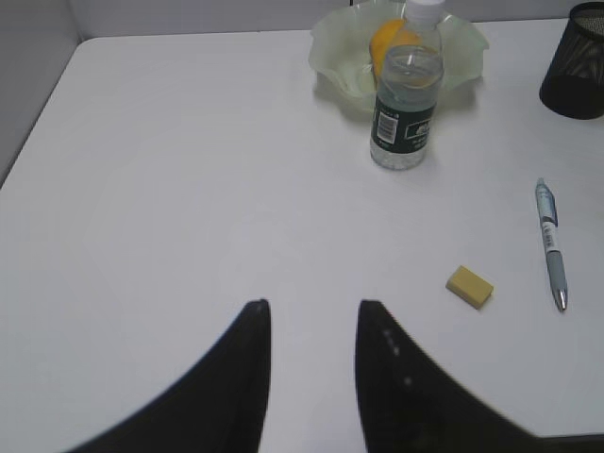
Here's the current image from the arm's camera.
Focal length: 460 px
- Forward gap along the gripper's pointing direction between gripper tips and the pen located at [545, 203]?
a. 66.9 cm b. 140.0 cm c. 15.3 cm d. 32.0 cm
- d
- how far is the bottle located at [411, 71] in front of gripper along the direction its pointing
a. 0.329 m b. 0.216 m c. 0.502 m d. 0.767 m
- a
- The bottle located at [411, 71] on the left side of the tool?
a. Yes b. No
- b
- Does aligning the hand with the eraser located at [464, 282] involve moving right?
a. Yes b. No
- a
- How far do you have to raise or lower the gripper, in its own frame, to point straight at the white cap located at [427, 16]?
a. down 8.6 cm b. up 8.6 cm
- b
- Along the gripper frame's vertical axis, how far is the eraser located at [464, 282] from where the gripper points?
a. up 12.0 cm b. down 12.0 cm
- b
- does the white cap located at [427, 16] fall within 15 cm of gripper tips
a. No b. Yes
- a
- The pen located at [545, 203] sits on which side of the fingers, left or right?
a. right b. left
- a
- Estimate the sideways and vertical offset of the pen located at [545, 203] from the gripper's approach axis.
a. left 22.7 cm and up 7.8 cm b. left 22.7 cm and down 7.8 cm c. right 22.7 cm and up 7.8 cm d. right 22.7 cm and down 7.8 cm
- d
